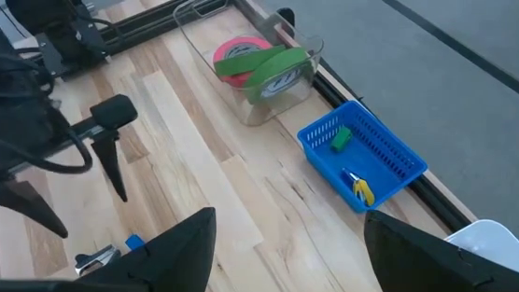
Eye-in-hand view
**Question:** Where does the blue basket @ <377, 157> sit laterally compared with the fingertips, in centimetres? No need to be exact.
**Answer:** From here, 17 centimetres right.

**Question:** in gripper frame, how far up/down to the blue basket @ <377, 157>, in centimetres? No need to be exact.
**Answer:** Go 9 centimetres down.

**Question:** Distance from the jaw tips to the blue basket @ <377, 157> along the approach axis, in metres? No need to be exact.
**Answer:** 0.36 metres forward.

